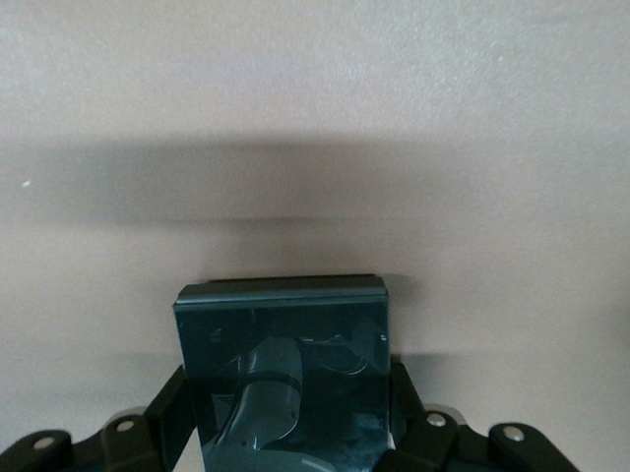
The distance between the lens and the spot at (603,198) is 12.4cm.
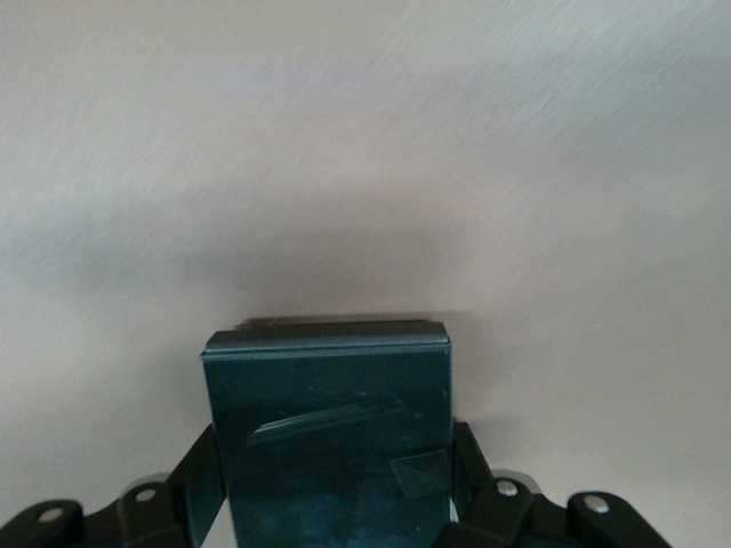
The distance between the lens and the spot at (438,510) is 13.1cm.
